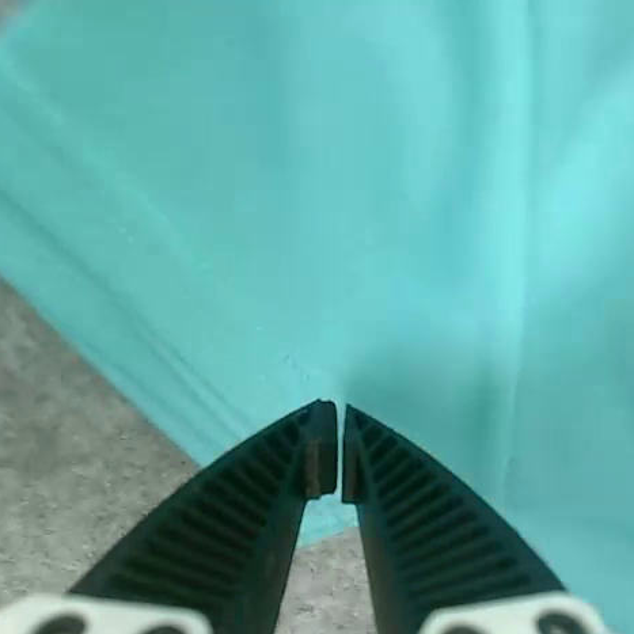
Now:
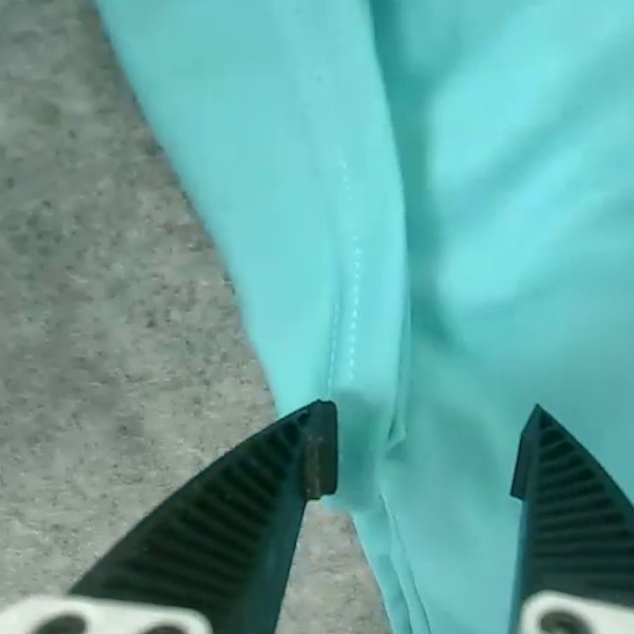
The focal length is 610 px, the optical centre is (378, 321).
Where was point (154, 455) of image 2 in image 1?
hidden
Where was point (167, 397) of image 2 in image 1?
hidden
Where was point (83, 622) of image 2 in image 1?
on the gripper
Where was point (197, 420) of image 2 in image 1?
hidden
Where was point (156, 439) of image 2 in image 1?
hidden
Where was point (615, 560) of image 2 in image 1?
on the gripper
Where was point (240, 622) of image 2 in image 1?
on the gripper
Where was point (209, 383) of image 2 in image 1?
hidden
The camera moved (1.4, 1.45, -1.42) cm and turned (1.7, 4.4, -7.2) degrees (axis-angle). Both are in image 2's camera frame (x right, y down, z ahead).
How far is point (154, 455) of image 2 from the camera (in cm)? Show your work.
Same point in image 1: hidden, so can't triangulate
Estimated depth ~ 17.2 cm
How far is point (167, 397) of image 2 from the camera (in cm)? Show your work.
Same point in image 1: hidden, so can't triangulate
Estimated depth ~ 16.3 cm
